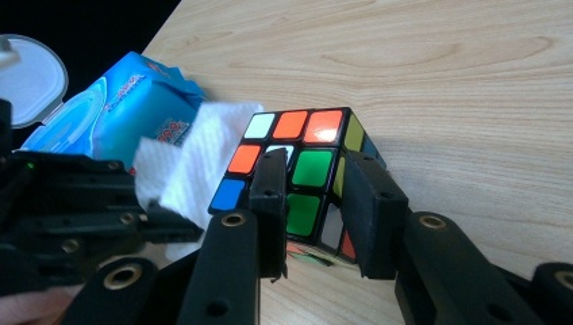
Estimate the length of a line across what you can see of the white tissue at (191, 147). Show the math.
Real size ≈ 6.0 cm
Edges: (163, 206), (212, 104)
Apparent size = √((212 - 163)² + (206 - 104)²) = 113 px
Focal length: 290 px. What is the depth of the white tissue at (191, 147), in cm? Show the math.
Depth = focal length · real size / apparent size = 290 · 6.0 / 113 = 15.4 cm
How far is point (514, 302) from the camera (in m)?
0.047
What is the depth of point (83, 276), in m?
0.122
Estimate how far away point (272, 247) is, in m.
0.076
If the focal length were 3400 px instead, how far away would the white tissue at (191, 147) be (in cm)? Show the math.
Depth = focal length · real size / apparent size = 3400 · 6.0 / 113 = 180.5 cm
